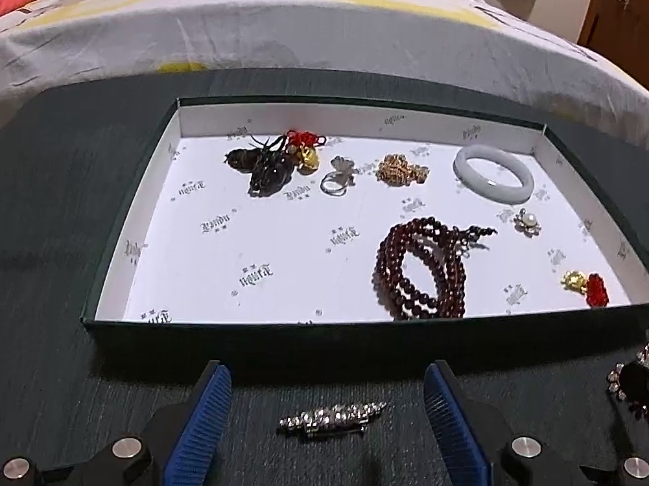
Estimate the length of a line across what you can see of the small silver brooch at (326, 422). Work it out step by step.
Real span ≈ 4.5 cm
Edges: (277, 432), (382, 412)
Span in pixels = √((382 − 277)² + (432 − 412)²) = 107 px
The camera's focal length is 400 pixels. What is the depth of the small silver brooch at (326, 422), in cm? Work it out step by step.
Depth = focal length × real span ÷ span in pixels = 400 × 4.5 ÷ 107 = 16.8 cm
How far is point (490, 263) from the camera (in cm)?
23.4
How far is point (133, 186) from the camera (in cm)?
20.8
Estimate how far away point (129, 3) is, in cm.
48.6
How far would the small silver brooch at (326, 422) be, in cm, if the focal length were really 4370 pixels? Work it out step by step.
Depth = focal length × real span ÷ span in pixels = 4370 × 4.5 ÷ 107 = 183.8 cm
